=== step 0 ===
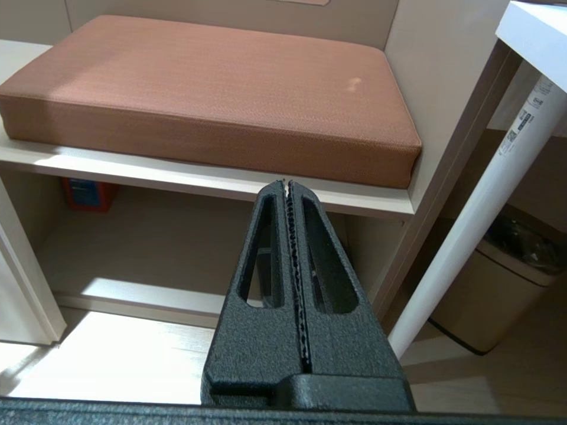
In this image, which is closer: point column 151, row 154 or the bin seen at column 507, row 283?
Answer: Point column 151, row 154.
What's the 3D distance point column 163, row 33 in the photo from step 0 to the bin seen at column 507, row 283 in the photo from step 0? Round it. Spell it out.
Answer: Eighty-eight centimetres.
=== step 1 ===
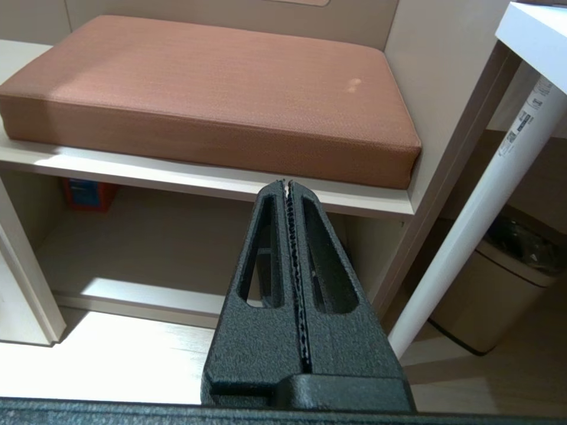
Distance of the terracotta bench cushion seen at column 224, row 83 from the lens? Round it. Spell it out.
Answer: Sixty-six centimetres.
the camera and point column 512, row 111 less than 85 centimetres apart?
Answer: Yes.
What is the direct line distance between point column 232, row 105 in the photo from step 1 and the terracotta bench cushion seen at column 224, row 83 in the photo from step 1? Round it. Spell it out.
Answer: Eight centimetres.
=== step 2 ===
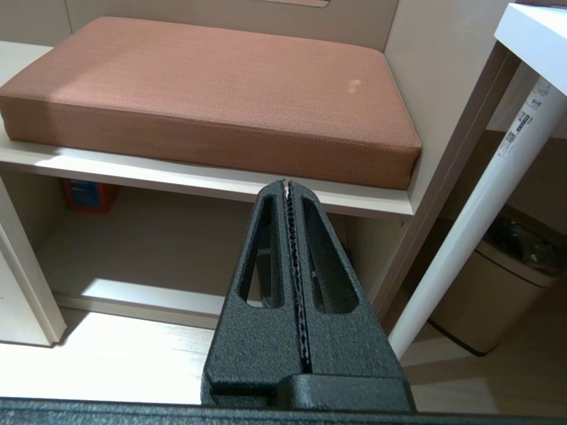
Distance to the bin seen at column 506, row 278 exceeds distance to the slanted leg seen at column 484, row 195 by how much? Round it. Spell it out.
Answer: Thirty centimetres.
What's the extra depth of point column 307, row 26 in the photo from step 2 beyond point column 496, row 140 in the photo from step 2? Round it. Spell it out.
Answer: Thirty-six centimetres.
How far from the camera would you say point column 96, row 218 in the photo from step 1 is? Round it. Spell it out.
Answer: Ninety-seven centimetres.
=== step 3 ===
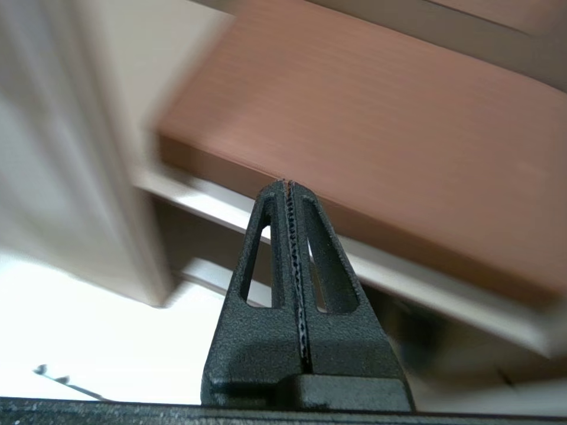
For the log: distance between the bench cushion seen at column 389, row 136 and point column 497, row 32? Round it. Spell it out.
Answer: Thirty-three centimetres.
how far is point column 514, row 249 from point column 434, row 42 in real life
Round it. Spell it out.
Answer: Forty-four centimetres.
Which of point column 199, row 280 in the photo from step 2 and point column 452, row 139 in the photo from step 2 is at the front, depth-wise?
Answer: Point column 452, row 139 in the photo from step 2.
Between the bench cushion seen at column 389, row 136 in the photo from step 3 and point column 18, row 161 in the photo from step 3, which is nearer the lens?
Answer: Point column 18, row 161 in the photo from step 3.
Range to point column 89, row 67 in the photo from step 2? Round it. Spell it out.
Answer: Sixty-five centimetres.
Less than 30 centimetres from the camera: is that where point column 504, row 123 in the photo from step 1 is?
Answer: No.
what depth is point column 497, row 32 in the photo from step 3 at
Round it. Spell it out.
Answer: Seventy-five centimetres.
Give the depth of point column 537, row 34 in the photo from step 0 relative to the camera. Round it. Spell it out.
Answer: Thirty-seven centimetres.
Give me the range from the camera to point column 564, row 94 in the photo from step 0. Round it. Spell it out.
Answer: Forty centimetres.
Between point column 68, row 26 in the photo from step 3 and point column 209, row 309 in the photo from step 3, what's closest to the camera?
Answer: Point column 68, row 26 in the photo from step 3.
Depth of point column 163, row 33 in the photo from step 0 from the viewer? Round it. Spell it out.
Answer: Eighty-one centimetres.
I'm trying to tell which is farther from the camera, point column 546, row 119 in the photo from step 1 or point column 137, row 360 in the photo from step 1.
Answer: Point column 137, row 360 in the photo from step 1.
